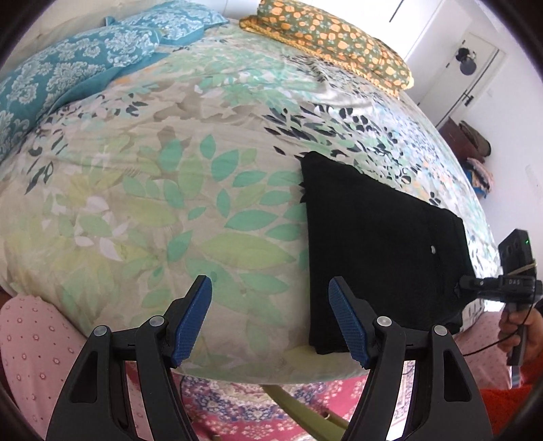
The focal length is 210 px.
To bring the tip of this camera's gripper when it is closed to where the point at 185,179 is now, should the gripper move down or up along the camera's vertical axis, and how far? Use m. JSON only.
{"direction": "up", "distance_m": 0.086}

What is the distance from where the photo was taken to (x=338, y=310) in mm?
96

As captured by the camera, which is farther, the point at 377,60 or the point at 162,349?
the point at 377,60

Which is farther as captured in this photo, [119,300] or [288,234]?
[288,234]

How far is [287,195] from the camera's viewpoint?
0.253 metres

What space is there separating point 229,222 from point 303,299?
106 mm

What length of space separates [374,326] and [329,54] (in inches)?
44.43

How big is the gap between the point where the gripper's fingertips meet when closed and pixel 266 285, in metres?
0.060

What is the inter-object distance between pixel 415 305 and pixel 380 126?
0.501m

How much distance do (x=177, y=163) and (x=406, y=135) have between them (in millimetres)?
688

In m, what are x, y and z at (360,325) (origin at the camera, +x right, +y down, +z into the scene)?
(0.037, 0.041, 0.071)

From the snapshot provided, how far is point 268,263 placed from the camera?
0.200 meters

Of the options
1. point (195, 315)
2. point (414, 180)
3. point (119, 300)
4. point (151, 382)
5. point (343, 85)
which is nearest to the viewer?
point (151, 382)

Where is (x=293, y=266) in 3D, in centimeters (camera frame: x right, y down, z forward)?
(2.5, 4.2, 20.6)

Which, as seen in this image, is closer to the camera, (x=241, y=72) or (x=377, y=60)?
(x=241, y=72)

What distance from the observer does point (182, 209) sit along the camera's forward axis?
0.668 feet

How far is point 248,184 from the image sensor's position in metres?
0.246

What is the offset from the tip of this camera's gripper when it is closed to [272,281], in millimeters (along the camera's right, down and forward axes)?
(4, 19, 59)

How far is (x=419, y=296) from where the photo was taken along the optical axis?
208 mm

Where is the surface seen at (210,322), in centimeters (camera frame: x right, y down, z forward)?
(-4.8, 8.1, 15.4)

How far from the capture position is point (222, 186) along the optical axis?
0.769ft

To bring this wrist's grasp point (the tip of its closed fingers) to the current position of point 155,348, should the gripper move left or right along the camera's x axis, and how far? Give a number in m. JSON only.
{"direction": "left", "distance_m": 0.039}

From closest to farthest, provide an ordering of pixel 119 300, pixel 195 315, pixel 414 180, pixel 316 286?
1. pixel 195 315
2. pixel 119 300
3. pixel 316 286
4. pixel 414 180

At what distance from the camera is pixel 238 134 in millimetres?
294

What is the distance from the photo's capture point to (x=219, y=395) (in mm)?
412

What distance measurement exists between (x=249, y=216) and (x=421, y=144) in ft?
2.347

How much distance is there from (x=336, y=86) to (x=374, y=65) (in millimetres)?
458
